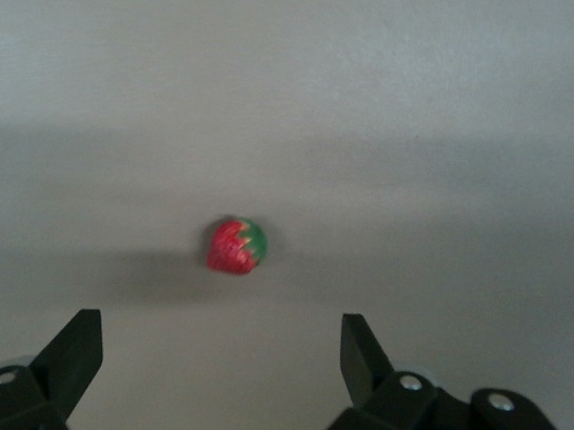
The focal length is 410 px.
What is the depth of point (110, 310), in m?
0.252
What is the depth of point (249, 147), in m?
0.241
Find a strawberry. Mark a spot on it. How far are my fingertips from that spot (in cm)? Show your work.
Where the fingertips would meet: pixel (222, 336), depth ≈ 16.4 cm
Strawberry: pixel (238, 246), depth ≈ 23.3 cm
Ahead = object depth − fingertip depth = 23.3 − 16.4 = 6.9 cm
Right of the fingertips ≈ 0.5 cm
Down from the fingertips ≈ -2.6 cm
Distance = √(ahead² + right² + down²) = √(6.9² + 0.5² + (-2.6)²) = 7.4 cm
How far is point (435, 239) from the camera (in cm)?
26.2
